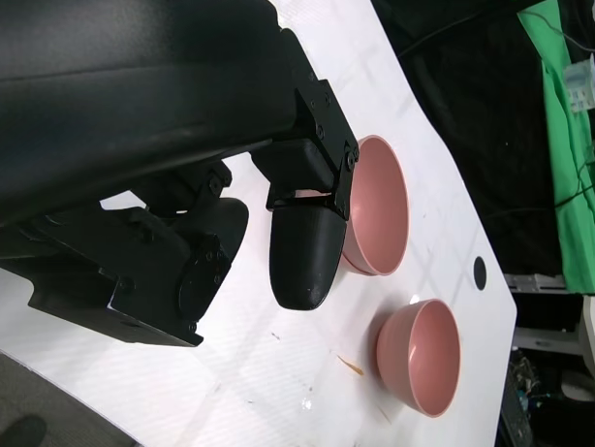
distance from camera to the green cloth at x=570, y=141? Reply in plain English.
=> Along the camera's viewing axis, the green cloth at x=570, y=141 is 86.1cm out.
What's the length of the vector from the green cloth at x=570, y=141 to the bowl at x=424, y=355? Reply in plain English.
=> The straight-line distance between the green cloth at x=570, y=141 and the bowl at x=424, y=355 is 71.8cm.
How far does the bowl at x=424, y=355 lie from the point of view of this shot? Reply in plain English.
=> The camera sees the bowl at x=424, y=355 at a depth of 44.5cm.
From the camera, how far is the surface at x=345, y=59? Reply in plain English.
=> The scene depth at the surface at x=345, y=59 is 43.5cm.
